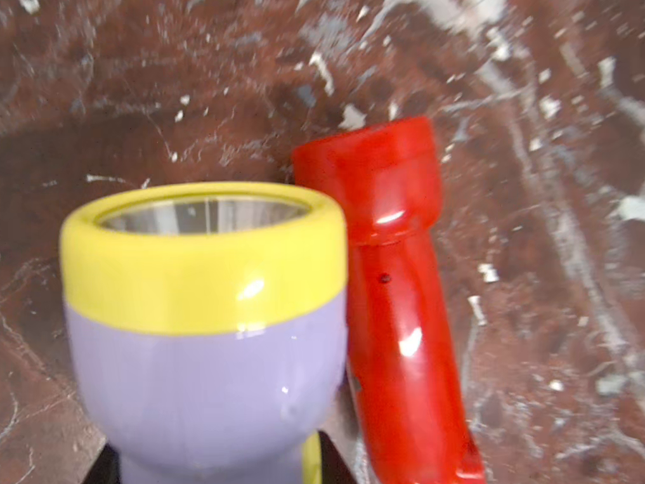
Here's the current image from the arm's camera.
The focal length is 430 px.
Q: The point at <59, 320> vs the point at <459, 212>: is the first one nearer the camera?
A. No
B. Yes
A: B
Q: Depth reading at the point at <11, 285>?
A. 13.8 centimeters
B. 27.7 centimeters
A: A
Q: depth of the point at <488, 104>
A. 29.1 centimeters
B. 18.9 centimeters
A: B
